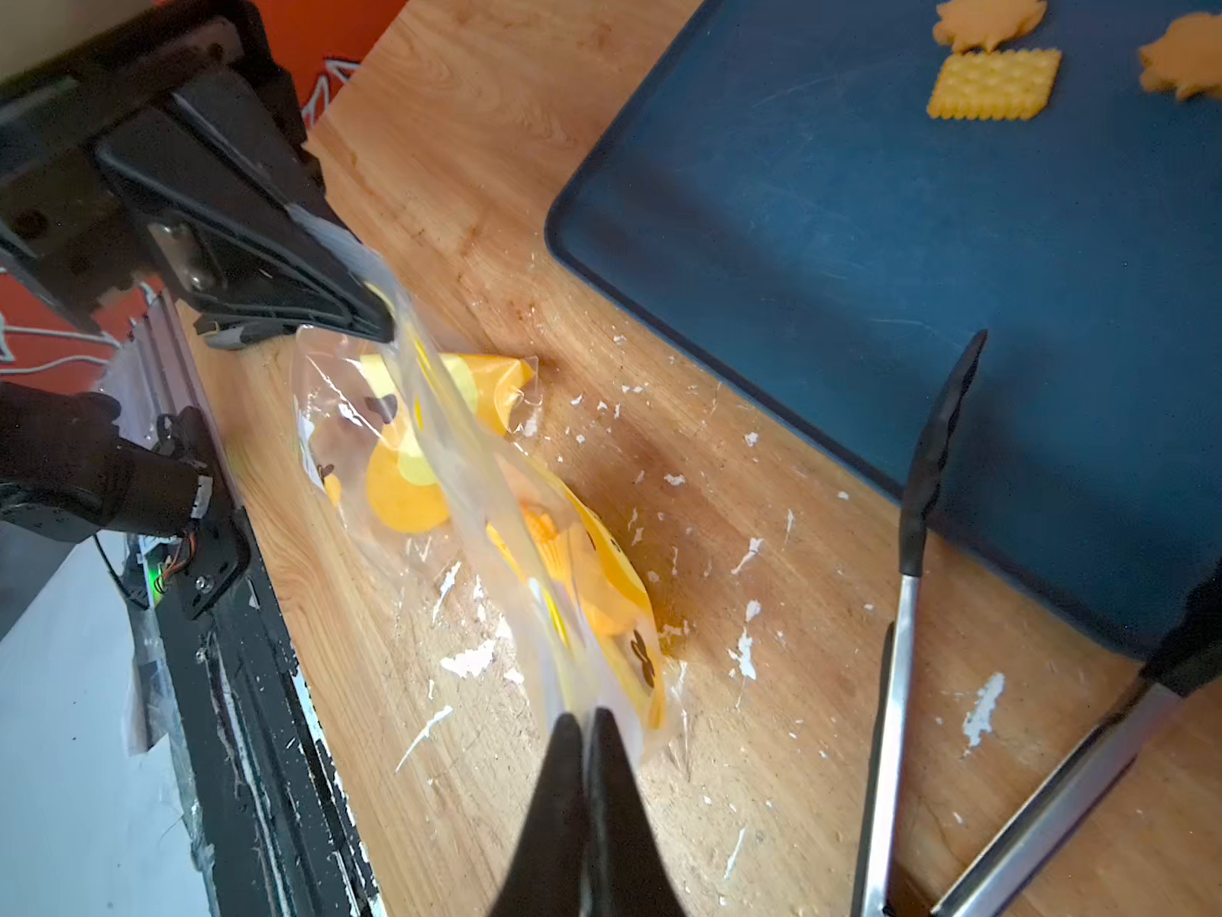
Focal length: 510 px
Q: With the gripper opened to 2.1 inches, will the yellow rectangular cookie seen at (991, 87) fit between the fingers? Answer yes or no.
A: yes
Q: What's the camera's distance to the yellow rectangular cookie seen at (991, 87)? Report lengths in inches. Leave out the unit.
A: 9.9
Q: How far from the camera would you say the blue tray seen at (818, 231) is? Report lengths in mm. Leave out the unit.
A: 281
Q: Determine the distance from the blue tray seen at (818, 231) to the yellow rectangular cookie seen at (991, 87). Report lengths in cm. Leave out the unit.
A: 9.6
